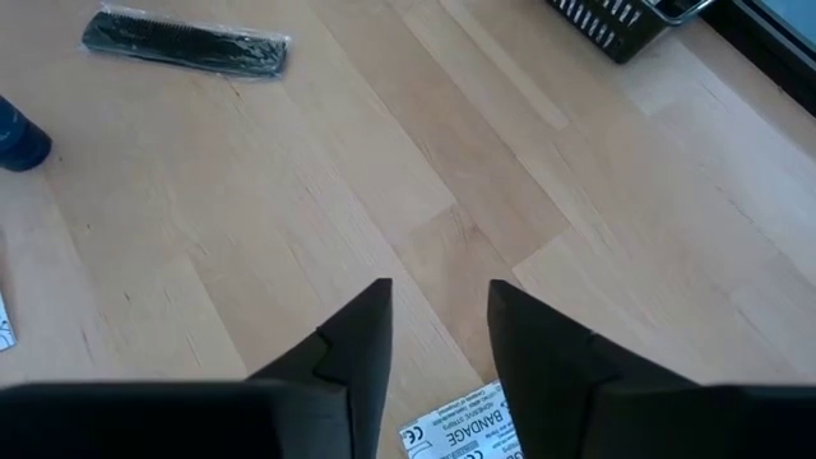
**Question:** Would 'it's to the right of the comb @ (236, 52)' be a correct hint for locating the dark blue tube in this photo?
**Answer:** no

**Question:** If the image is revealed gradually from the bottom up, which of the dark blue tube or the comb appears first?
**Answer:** the dark blue tube

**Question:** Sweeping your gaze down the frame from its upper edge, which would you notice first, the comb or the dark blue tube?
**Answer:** the comb

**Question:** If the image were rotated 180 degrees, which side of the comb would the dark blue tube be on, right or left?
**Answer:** right

